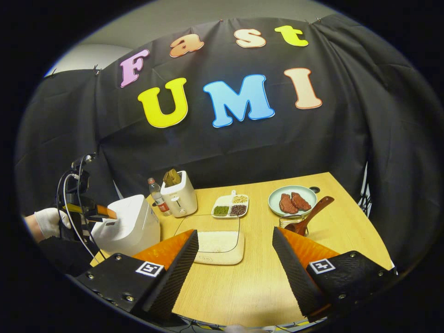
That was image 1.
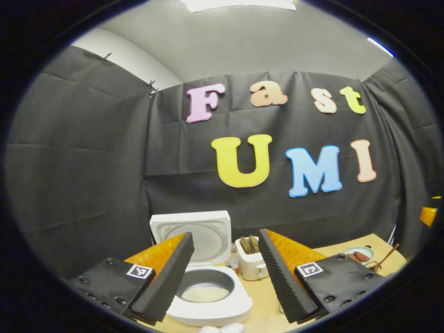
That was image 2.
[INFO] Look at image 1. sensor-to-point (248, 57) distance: 62 cm
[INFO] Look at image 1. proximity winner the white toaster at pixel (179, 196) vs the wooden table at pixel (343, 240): the wooden table
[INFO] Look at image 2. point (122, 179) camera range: 78 cm
